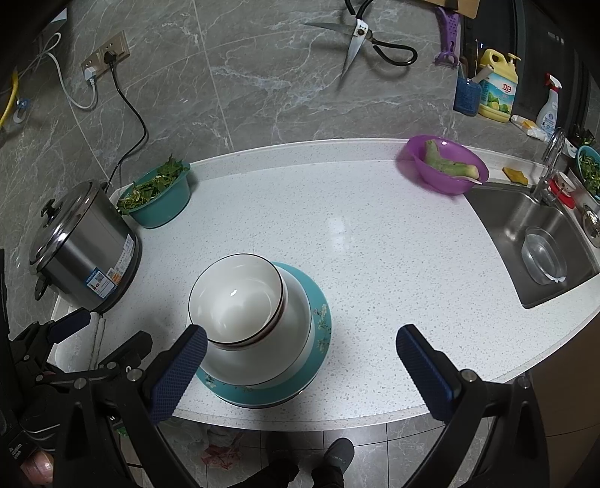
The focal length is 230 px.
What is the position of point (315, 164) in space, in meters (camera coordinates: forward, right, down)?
(0.568, 0.041, -0.246)

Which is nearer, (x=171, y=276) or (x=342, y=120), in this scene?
(x=171, y=276)

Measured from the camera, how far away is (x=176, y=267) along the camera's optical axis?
1.363ft

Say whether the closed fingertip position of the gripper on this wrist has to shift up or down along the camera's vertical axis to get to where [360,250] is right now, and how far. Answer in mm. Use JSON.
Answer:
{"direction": "up", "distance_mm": 48}

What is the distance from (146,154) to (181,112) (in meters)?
0.175

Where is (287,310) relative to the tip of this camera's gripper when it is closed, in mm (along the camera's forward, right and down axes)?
(128, -15, 23)

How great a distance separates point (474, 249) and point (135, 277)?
0.715m

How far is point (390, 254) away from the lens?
1.240 ft

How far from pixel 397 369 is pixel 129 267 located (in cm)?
52.3

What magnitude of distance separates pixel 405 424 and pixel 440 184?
3.337ft

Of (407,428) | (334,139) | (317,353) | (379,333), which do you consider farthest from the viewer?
(407,428)

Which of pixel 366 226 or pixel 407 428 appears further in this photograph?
pixel 407 428

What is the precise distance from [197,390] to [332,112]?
62.3 centimetres

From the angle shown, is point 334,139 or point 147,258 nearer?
point 147,258

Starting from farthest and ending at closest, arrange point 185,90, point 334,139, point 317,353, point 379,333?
point 334,139
point 185,90
point 379,333
point 317,353

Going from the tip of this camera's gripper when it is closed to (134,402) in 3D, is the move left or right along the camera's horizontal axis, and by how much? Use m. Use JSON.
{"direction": "left", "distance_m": 0.054}

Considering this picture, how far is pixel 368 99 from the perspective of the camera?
43.5 centimetres

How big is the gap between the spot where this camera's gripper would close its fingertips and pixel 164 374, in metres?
0.082

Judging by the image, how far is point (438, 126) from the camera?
0.472 meters

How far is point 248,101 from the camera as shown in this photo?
17.10 inches

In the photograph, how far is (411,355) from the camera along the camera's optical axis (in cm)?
8.7

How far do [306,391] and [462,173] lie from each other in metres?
0.559

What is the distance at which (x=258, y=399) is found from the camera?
23.3 centimetres

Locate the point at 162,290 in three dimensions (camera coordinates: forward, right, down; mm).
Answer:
(385, -265, 64)

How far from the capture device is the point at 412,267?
1.170 ft

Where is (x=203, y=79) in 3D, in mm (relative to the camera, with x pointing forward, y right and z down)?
(369, -219, -407)

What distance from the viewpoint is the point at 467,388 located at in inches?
2.15
